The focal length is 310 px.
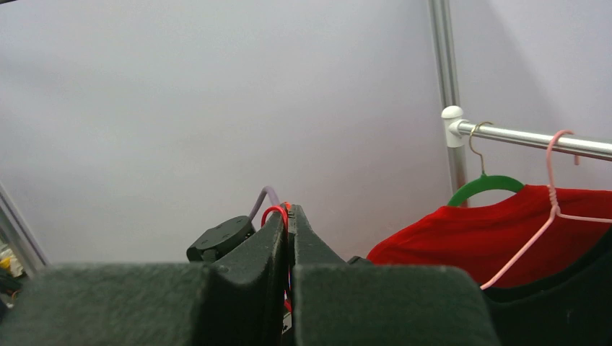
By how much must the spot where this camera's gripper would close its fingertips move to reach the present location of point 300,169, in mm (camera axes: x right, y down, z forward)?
(0, -25, 608)

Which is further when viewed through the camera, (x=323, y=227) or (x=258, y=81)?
(x=323, y=227)

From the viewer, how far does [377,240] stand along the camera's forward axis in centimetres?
85.2

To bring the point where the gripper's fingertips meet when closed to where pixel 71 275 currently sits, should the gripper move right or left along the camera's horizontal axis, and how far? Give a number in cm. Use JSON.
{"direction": "left", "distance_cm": 1.9}

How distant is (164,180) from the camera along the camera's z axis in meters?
0.70

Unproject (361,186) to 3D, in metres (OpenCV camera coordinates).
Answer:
(0.151, 0.039, 0.802)

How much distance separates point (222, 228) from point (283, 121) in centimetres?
44.1

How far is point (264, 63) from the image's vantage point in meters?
0.68

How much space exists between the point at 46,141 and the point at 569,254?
97.3cm

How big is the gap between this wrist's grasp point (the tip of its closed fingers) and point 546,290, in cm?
39.5

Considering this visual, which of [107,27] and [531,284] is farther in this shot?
[107,27]

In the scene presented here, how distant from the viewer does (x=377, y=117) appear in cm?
76.3

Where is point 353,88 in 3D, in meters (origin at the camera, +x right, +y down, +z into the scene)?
(0.118, -0.196, 0.732)

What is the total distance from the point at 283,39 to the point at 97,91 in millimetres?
400

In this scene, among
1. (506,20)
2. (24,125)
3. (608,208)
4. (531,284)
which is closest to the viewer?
(531,284)

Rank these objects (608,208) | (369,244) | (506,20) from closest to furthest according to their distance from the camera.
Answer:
(608,208), (506,20), (369,244)

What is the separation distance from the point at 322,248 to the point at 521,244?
0.52 metres

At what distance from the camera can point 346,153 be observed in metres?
0.77

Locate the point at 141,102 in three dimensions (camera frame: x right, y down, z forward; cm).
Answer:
(-33.9, -14.4, 64.7)

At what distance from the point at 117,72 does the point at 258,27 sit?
0.30m

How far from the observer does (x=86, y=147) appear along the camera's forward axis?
2.125 ft

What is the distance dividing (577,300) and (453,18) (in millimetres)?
605

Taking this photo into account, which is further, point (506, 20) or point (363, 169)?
point (363, 169)

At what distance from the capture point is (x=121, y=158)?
2.189 ft

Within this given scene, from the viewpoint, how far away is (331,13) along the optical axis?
67.9 cm

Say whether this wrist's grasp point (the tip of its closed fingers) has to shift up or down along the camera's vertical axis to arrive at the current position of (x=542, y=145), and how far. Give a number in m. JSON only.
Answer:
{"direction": "up", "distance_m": 0.048}

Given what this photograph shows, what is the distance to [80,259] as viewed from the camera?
0.70m
